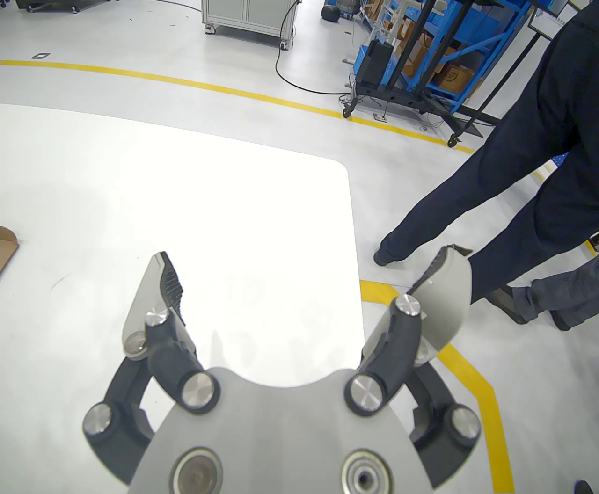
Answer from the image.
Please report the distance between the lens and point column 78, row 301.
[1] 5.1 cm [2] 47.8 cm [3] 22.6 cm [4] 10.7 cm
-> 3
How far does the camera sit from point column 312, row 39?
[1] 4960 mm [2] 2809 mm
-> 2
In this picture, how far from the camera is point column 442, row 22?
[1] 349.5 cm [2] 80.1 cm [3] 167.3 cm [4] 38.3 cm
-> 3
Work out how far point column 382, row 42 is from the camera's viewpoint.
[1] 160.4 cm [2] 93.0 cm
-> 1
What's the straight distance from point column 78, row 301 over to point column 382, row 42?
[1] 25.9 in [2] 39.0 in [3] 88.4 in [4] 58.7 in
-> 3
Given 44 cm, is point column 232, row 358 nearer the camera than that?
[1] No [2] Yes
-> 2
